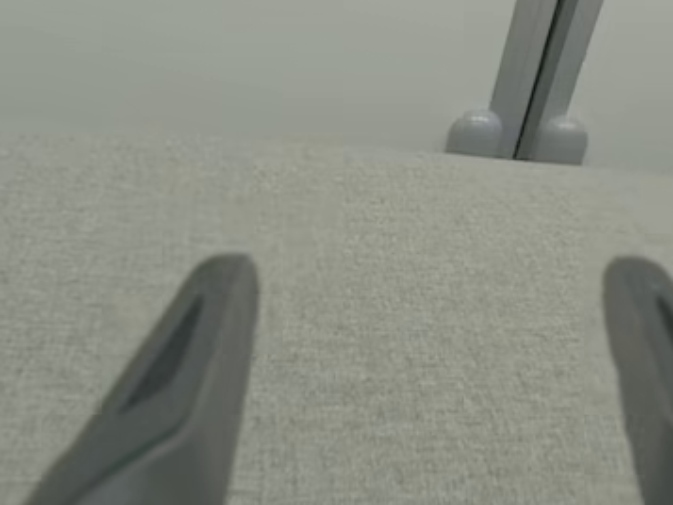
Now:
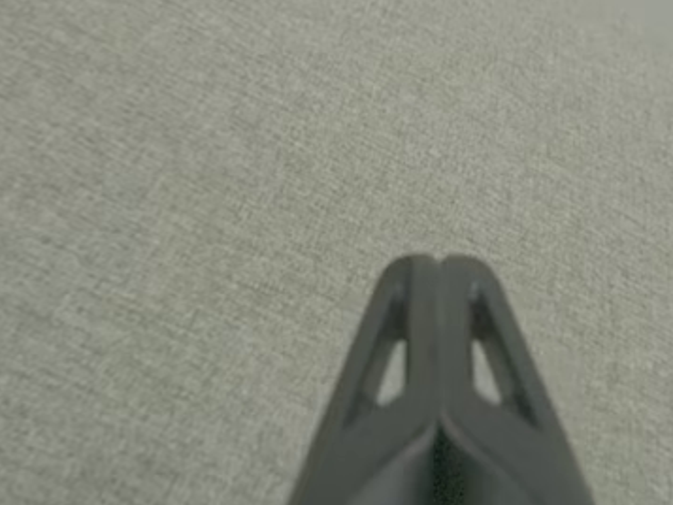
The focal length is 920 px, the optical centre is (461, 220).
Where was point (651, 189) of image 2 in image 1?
[273, 422]
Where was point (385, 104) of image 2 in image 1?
out of view
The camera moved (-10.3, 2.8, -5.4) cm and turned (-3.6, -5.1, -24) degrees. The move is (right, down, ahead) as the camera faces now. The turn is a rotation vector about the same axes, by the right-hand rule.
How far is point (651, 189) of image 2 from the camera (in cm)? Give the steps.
Match in image 1: (273, 422)
Lens distortion: small
Corrected for the turn = (273, 422) rotated by (3.6, 5.1, 24) degrees = (304, 286)
Parallax in x = 304 - 651 = -347 px
Pixels from centre = 304 - 461 = -157 px
Depth = (focal length · move right - pixels from centre · move ahead) / parallax = (920 · (-10.3) - (-157) · (-5.4)) / (-347) = (-9476 - 847.8) / (-347) = -10323.8 / (-347) = 29.8 cm
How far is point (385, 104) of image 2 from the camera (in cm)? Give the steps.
Match in image 1: out of view, so can't triangulate
Depth by eye ≈ 26.5 cm
